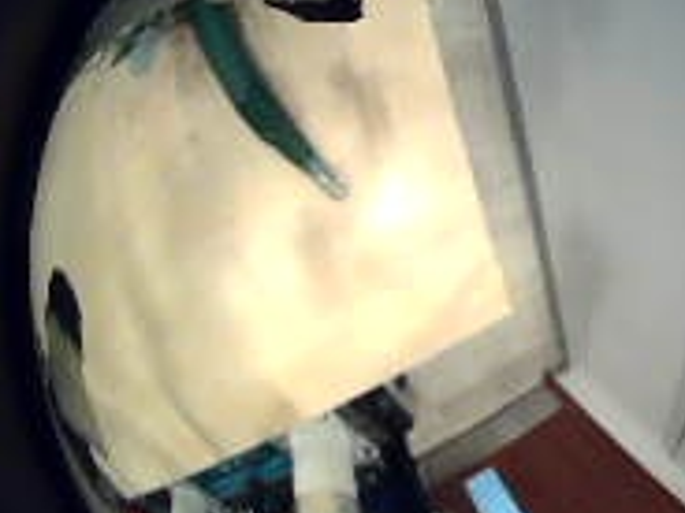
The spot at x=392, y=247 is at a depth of 31 cm.
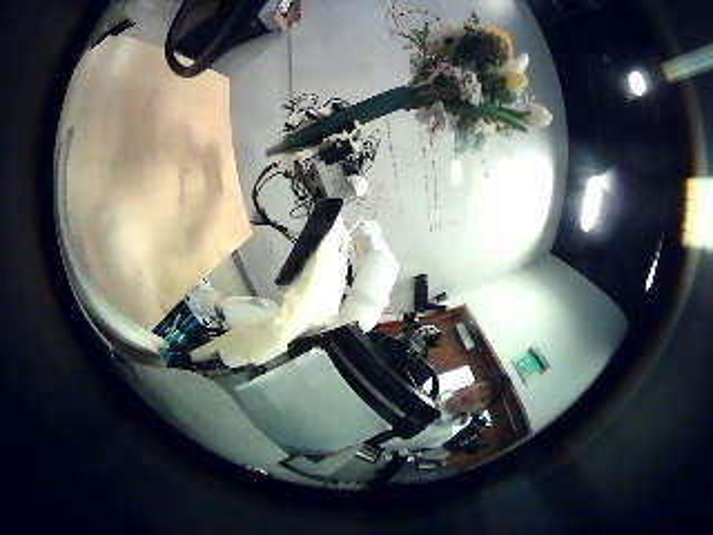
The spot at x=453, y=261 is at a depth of 124 cm.
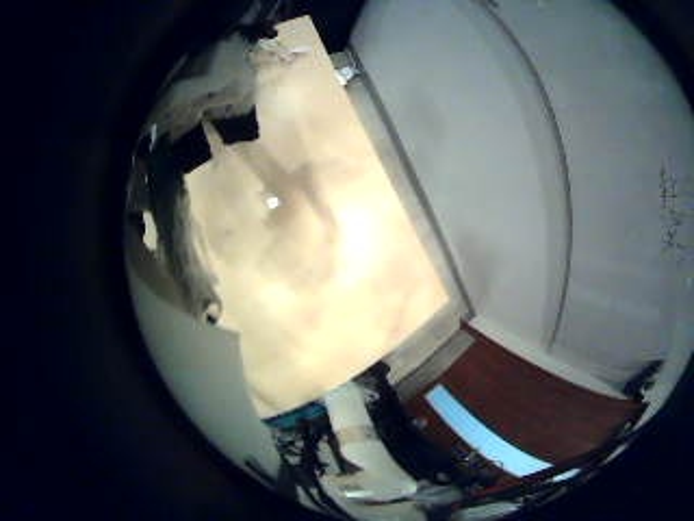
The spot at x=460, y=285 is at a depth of 141 cm.
